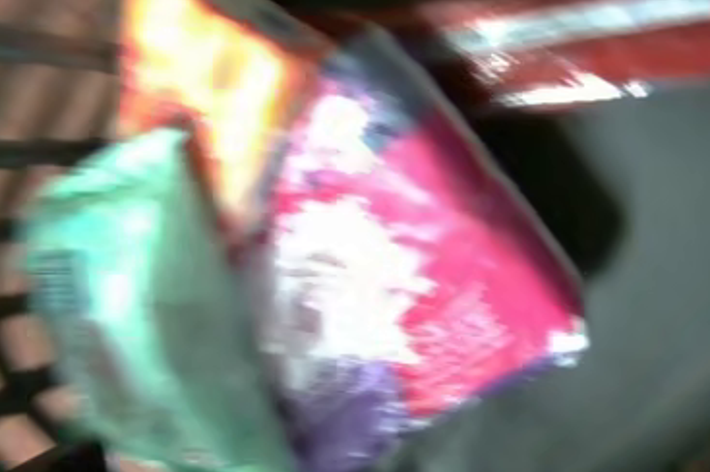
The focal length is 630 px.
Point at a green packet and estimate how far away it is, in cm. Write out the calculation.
Pixel: (138, 300)
Endpoints: (56, 364), (243, 300)
Size in the image = √((243 − 56)² + (364 − 300)²) = 198 px
Actual size ≈ 5.8 cm
Distance = focal length × actual size / size in the image = 630 × 5.8 / 198 = 18.5 cm
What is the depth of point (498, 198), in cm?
19.2
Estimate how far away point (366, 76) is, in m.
0.184
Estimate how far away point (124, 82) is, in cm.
19.8
